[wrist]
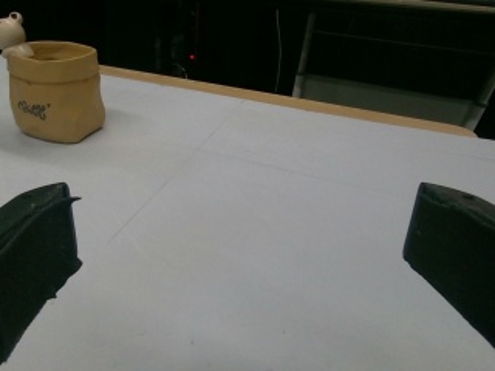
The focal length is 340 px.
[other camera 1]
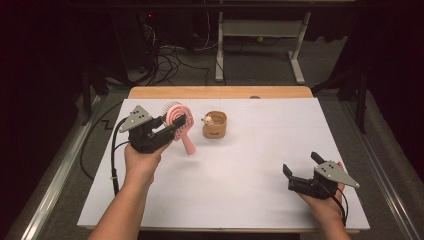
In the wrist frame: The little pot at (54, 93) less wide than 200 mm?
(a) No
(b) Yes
b
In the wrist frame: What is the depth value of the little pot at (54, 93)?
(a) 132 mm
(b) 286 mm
b
